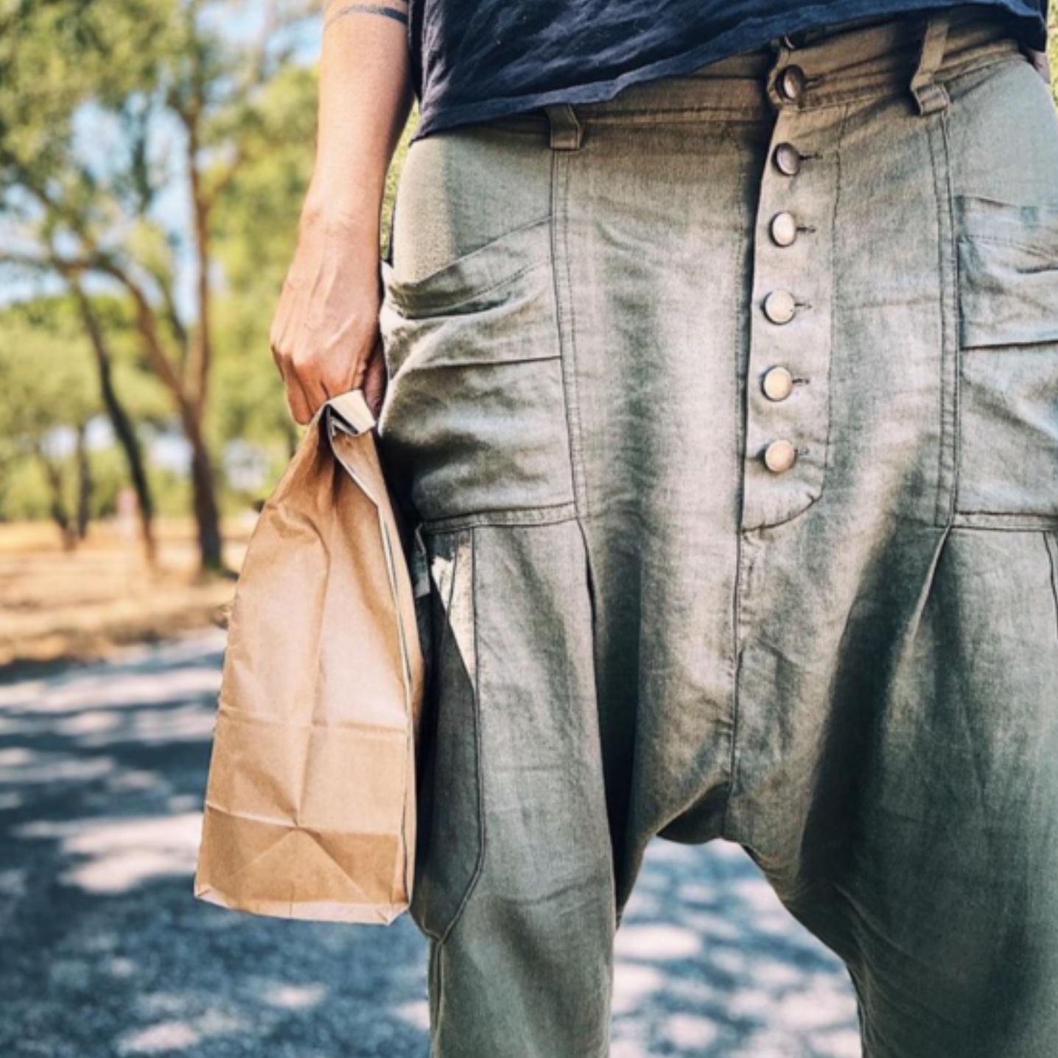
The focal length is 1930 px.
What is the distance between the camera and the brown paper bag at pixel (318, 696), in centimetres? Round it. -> It's 103 centimetres away.
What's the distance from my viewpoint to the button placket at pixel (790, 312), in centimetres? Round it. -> About 99 centimetres from the camera.
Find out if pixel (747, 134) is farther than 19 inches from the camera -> yes
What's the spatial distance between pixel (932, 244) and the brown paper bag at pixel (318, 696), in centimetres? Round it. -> Just about 40 centimetres.
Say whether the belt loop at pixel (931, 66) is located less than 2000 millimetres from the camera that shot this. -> yes
